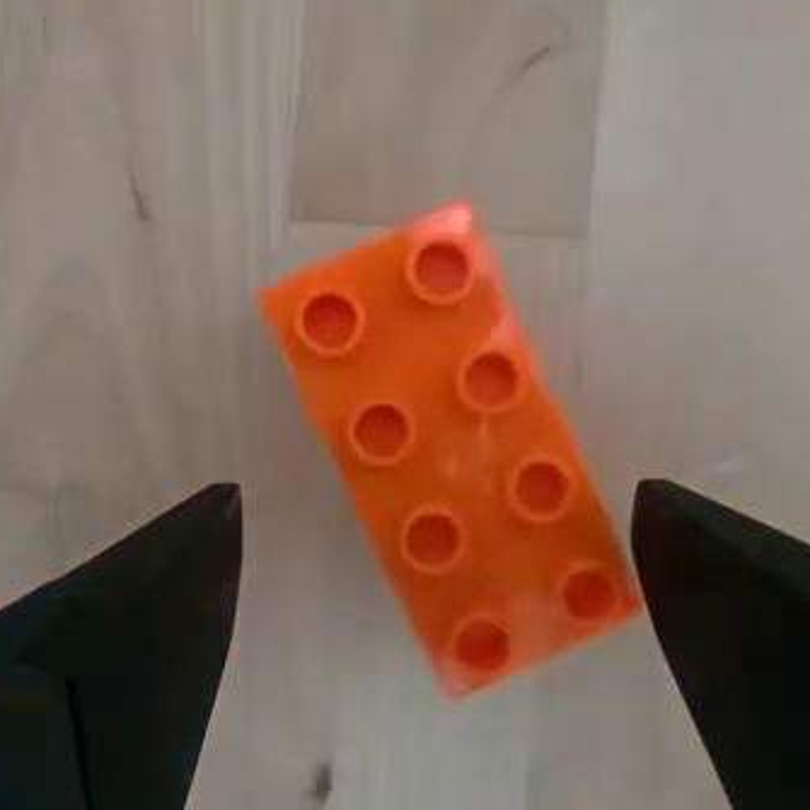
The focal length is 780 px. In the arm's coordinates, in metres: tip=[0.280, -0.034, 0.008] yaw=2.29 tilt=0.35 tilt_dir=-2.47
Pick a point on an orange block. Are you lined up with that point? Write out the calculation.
Orange block: pixel (450, 448)
Going straight down, the gripper lands at: (435, 512)
Error right in the picture ≈ 0.002 m
Error up in the picture ≈ 0.010 m
Picture right, in the arm's axes = (cos(yaw), sin(yaw)) = (cos(2.29), sin(2.29)) = (-0.659, 0.752)
Picture up, in the arm's axes = (-sin(yaw), cos(yaw)) = (-0.752, -0.659)
Move = error right × picture right + error up × picture up = 0.002 × (-0.659, 0.752) + 0.010 × (-0.752, -0.659) = (-0.009, -0.005) m
Target = tip + move = (0.280, -0.034) + (-0.009, -0.005) = (0.271, -0.039) m
Length of the move = √((-0.009)² + (-0.005)²) = 0.010 m
Lined up (within 0.02 m)? 0.010 < 0.02, so yes
